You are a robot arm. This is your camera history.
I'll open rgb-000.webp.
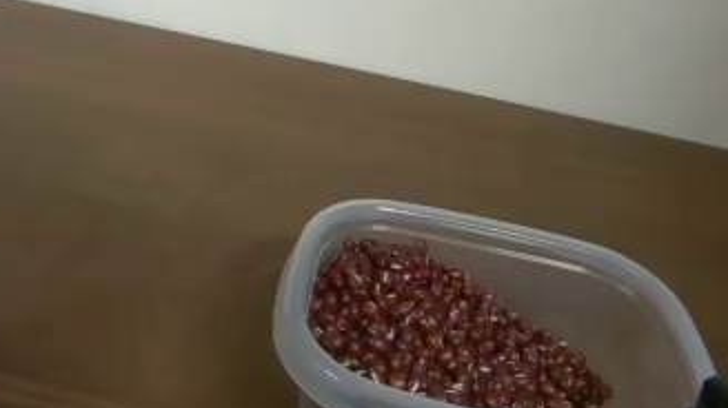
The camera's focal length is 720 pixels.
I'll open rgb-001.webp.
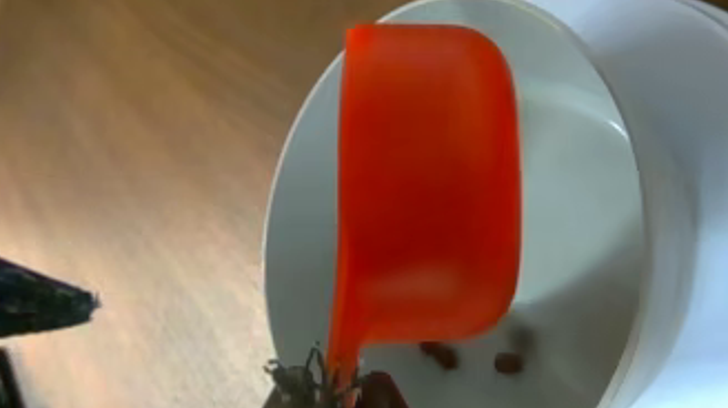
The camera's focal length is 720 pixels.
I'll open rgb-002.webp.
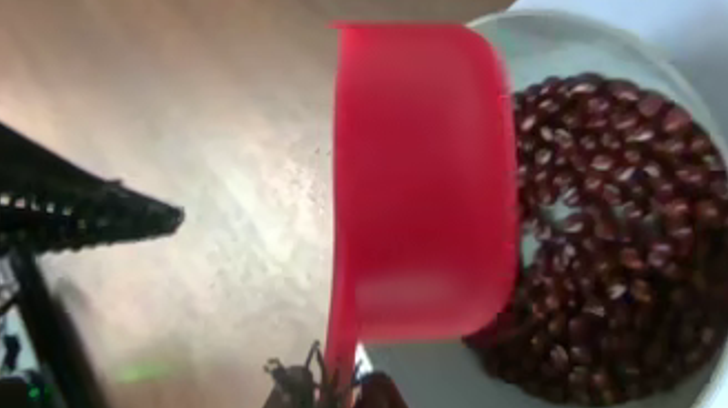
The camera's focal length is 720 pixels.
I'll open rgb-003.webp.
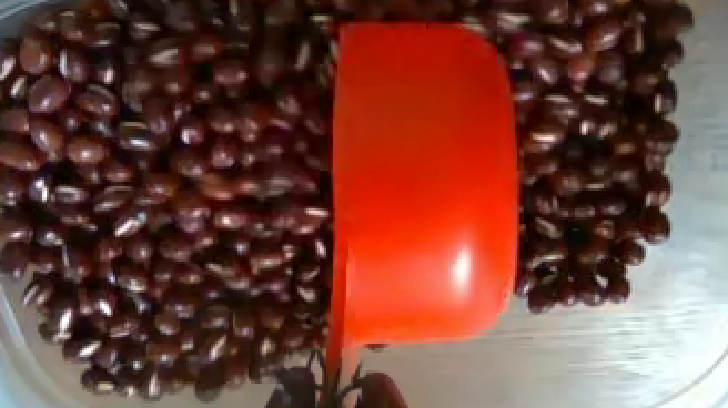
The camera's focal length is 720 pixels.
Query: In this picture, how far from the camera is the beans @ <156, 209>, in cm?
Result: 14.4 cm
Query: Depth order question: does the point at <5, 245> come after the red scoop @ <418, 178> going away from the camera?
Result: Yep
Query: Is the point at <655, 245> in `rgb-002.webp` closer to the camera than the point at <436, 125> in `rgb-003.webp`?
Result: Nope
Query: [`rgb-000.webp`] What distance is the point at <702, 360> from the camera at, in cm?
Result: 27.7 cm
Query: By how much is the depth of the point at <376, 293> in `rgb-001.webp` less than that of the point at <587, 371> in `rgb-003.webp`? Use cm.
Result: 10.8 cm
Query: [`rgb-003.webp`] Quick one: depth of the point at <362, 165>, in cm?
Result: 11.7 cm
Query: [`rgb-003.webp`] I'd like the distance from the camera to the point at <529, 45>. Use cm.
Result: 12.9 cm
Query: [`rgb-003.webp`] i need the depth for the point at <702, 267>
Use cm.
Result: 20.2 cm
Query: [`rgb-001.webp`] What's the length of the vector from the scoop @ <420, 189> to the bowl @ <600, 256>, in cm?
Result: 8.8 cm
